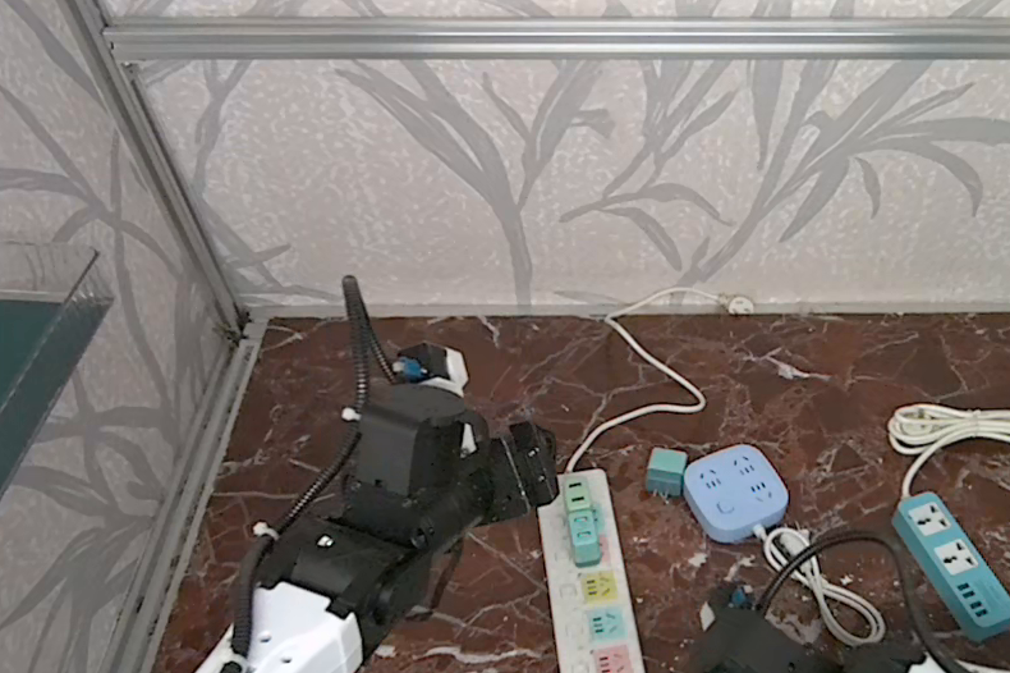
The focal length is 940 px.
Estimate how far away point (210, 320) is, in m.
1.249
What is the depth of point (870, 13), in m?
0.979
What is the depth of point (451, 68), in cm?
102.3
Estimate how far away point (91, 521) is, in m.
0.987
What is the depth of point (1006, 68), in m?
1.031
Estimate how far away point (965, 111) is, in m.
1.070
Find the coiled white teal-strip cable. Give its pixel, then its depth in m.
(913, 426), 1.101 m
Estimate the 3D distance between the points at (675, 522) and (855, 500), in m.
0.207
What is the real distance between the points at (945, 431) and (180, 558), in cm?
87.4
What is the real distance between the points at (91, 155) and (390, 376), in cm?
54.1
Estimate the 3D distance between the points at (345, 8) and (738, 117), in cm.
43.5
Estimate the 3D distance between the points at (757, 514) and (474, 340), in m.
0.448
